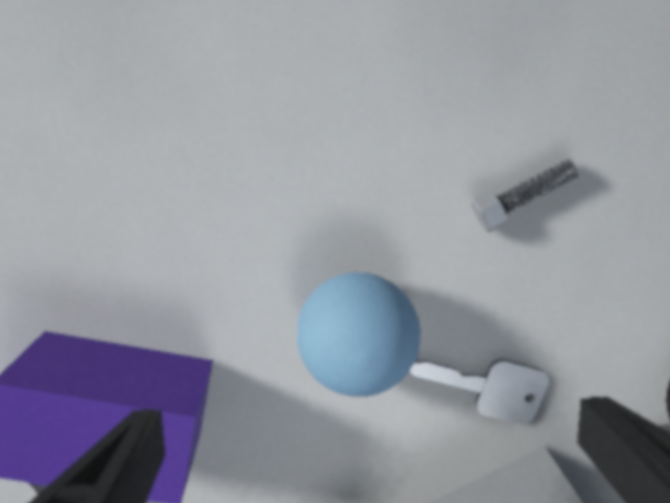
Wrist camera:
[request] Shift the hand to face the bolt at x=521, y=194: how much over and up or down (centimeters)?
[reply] Right 6.1 centimetres and up 3.7 centimetres.
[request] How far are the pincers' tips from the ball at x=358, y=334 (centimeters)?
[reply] 6.0 centimetres.
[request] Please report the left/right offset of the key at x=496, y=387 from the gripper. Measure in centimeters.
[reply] Right 6.0 centimetres.
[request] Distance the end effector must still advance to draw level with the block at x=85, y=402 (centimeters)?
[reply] 5.8 centimetres.
